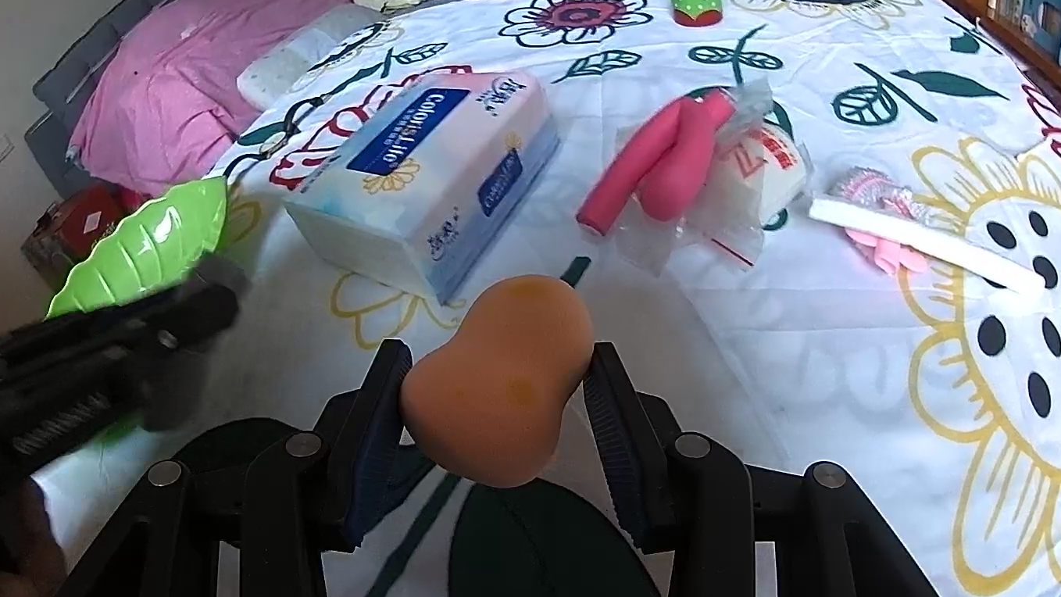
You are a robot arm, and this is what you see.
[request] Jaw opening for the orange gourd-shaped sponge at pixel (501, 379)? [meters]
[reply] 0.031 meters
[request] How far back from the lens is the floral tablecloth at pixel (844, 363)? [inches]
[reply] 5.4 inches
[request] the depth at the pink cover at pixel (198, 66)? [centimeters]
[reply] 127.1 centimeters
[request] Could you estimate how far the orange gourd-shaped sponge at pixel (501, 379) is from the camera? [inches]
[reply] 3.8 inches
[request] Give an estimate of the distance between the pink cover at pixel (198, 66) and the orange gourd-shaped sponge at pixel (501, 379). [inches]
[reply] 63.4 inches
